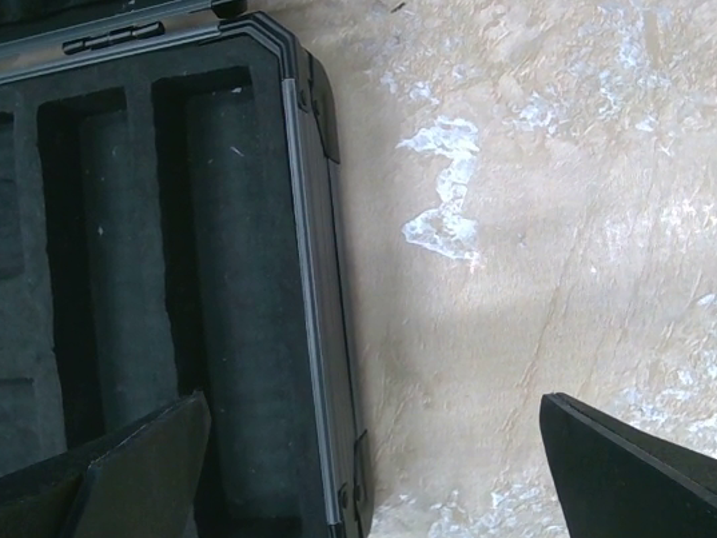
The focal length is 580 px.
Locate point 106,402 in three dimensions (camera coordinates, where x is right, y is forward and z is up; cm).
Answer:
(-10.6, 24.8, -5.6)

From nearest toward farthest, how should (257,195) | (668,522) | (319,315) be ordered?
(668,522), (319,315), (257,195)

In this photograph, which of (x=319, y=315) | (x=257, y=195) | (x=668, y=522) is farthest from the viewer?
(x=257, y=195)

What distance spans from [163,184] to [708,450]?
0.23m

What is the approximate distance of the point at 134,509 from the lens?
0.336 feet

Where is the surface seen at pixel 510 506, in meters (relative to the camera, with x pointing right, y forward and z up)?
(0.063, 0.236, -0.098)

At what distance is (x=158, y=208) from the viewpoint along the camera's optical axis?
0.713 feet

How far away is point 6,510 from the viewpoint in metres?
0.07

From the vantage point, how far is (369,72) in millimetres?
250

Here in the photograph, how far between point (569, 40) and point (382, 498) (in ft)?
0.68

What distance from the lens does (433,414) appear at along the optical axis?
0.801 feet

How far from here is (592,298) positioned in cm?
22.6

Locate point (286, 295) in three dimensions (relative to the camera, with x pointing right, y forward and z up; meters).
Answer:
(-0.025, 0.206, -0.009)

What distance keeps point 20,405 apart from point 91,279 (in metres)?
0.06

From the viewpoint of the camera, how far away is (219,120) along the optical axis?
0.773 ft

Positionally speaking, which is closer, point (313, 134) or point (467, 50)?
point (313, 134)

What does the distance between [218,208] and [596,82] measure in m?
0.16

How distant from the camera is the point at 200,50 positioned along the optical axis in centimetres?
21.4

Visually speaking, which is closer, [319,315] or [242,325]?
[319,315]

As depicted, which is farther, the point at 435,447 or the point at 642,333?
the point at 435,447

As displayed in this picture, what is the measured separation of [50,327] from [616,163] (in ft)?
0.76

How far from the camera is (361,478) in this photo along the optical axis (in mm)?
227

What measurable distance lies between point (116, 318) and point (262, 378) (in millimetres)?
69
